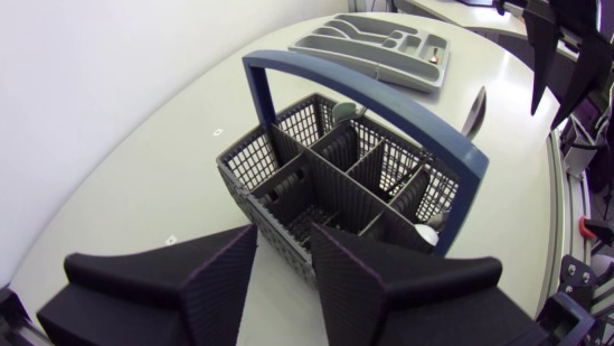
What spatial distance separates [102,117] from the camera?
464mm

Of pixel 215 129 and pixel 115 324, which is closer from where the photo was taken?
pixel 115 324

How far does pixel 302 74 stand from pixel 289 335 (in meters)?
0.258

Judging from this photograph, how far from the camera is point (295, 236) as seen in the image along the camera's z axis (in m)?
0.292

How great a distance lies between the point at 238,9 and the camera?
0.676 m

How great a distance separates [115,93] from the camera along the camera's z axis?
474 millimetres

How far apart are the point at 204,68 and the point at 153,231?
1.739ft

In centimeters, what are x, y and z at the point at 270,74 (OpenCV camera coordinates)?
(-8.8, -24.3, 59.0)

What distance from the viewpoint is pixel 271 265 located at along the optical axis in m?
0.296

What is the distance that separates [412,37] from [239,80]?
466 millimetres

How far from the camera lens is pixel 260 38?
0.773 m

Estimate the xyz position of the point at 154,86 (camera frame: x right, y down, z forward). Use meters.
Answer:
(-0.404, -0.230, 0.563)

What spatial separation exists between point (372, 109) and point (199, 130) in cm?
44.8

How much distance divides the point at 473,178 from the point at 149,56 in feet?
2.302

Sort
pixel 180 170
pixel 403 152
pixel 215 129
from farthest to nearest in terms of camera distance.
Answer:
pixel 215 129
pixel 180 170
pixel 403 152

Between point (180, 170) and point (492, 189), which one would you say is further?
point (180, 170)

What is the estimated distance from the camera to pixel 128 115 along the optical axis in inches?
20.76

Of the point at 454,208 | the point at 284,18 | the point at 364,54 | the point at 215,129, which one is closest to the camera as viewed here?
the point at 454,208

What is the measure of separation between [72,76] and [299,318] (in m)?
0.650

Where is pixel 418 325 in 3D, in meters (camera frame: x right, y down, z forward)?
(0.020, 0.026, 0.035)

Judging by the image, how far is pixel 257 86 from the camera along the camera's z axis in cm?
23.2

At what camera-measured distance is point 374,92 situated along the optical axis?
0.128 meters

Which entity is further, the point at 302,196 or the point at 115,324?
the point at 302,196
